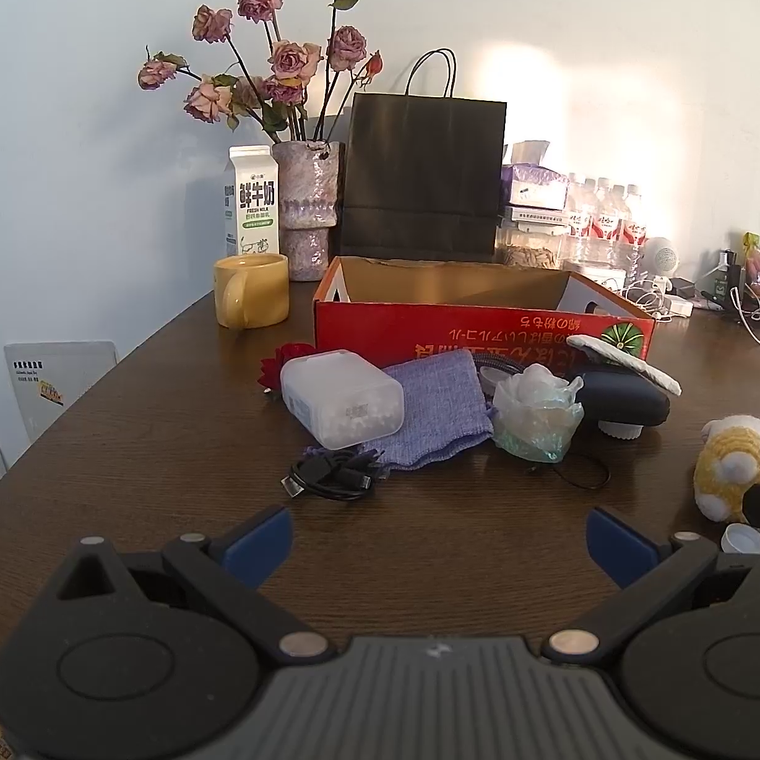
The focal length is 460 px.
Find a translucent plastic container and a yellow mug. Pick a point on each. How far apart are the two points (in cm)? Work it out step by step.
Translucent plastic container: at (348, 403), depth ≈ 29.9 cm
Yellow mug: at (252, 283), depth ≈ 49.7 cm
Offset across the image ≈ 20.9 cm
Depth offset = 49.7 − 29.9 = 19.8 cm
Total distance = √(offset across the image² + depth offset²) = √(20.9² + 19.8²) = 28.8 cm
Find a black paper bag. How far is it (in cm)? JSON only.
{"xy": [424, 159], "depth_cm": 68.6}
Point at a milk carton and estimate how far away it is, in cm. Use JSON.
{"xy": [252, 171], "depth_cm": 60.8}
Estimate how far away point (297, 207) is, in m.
0.683
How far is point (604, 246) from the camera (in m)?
0.828
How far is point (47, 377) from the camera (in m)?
0.875
